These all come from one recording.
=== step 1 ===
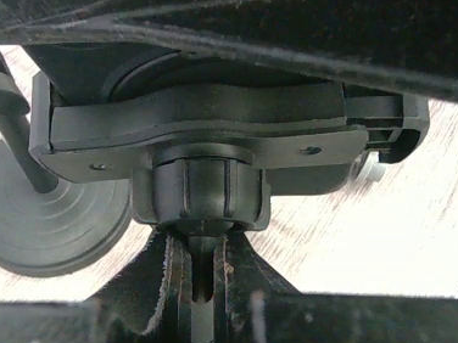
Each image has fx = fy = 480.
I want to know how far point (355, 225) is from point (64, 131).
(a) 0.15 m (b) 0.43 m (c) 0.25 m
(c)
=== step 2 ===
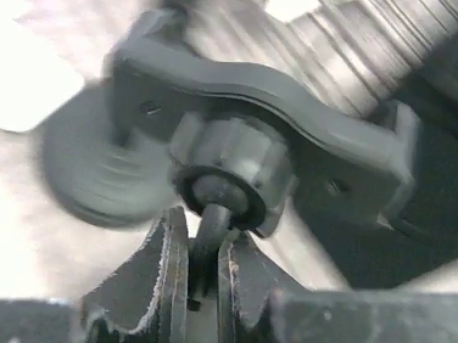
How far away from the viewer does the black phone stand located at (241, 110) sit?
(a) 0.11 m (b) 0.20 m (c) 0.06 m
(a)
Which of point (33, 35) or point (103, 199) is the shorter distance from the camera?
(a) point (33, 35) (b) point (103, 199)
(b)
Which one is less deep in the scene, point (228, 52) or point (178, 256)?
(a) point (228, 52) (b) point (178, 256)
(b)
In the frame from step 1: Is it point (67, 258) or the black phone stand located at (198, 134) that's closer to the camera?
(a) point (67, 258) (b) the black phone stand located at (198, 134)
(b)
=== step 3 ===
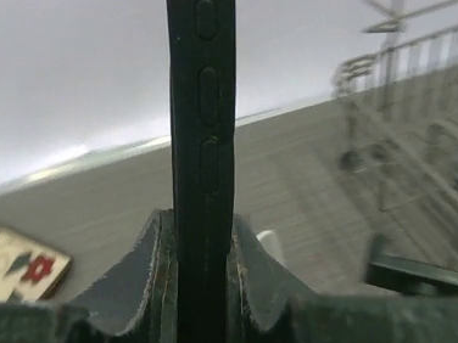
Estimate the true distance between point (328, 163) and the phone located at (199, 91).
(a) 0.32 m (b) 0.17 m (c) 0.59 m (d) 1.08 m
(c)
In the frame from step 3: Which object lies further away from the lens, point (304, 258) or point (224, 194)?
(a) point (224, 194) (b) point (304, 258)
(b)
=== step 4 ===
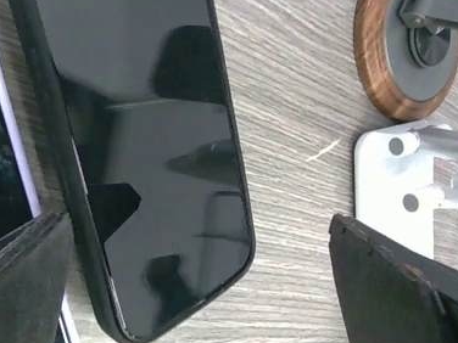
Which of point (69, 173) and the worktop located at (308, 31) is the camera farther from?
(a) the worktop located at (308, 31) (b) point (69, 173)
(a)
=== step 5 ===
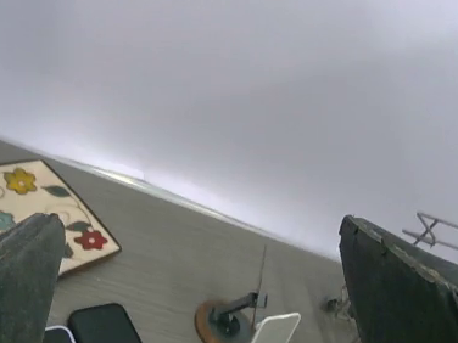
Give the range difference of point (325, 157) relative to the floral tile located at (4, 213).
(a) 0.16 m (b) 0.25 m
(b)
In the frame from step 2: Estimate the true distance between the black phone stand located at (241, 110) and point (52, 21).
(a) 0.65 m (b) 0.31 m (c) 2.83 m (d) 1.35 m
(b)
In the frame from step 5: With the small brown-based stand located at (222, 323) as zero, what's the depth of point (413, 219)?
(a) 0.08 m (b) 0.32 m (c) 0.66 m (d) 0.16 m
(b)
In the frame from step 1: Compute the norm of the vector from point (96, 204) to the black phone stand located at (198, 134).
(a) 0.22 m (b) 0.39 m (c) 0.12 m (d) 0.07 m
(a)
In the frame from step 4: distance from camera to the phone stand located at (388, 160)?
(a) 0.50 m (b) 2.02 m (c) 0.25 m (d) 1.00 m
(c)
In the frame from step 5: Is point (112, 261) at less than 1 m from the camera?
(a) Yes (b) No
(a)
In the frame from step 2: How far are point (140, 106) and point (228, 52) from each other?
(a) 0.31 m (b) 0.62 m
(a)
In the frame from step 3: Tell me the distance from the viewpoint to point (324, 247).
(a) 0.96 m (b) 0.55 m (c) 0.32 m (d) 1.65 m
(b)
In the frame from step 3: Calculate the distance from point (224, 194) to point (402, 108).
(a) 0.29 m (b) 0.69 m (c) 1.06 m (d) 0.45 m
(b)
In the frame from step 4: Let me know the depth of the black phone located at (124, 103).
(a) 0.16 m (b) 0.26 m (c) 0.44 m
(a)
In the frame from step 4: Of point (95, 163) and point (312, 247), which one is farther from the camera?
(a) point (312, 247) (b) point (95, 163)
(a)
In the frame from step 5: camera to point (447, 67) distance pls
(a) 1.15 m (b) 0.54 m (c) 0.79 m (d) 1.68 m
(c)
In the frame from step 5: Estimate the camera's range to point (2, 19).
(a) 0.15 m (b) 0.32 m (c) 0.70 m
(c)
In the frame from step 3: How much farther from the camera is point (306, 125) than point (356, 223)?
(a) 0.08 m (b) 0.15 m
(b)
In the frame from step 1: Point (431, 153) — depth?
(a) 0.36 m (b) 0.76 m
(a)
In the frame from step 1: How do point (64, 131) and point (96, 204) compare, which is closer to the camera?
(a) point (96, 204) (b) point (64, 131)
(b)
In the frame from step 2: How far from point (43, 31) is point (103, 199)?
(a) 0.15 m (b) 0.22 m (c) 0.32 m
(a)
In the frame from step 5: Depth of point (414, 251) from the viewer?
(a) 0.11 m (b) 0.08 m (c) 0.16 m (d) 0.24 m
(a)
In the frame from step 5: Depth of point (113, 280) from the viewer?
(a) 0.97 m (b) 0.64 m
(b)
